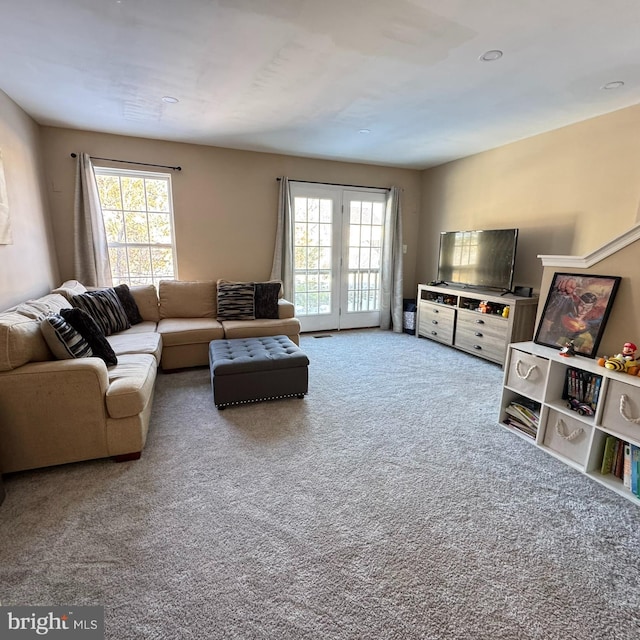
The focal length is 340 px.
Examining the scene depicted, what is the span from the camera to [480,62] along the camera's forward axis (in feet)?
7.37

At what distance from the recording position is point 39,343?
6.47 feet

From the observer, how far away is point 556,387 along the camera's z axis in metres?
2.25

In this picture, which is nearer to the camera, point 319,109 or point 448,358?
point 319,109

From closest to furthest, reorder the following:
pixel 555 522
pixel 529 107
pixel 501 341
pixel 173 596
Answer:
pixel 173 596 < pixel 555 522 < pixel 529 107 < pixel 501 341

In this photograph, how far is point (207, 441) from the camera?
228 centimetres

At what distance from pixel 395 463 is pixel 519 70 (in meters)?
2.74

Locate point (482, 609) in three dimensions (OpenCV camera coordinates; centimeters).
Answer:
(59, 104, 123)

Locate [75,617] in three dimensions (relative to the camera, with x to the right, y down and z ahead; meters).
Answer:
(-0.84, 1.03, 1.18)

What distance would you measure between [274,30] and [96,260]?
10.4ft

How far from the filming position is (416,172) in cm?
549

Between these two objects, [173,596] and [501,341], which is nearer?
[173,596]

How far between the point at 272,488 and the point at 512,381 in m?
1.81

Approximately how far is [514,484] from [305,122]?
3.49 meters

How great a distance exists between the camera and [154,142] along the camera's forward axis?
13.4ft

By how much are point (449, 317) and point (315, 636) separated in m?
3.89

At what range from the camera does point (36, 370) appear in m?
1.85

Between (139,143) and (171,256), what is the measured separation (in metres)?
1.33

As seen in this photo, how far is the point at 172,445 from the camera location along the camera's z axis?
2230 mm

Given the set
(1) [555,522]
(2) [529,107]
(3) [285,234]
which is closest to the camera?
(1) [555,522]

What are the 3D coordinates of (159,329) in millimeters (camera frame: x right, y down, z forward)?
(-1616, 96, 3447)

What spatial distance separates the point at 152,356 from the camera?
2.70 metres
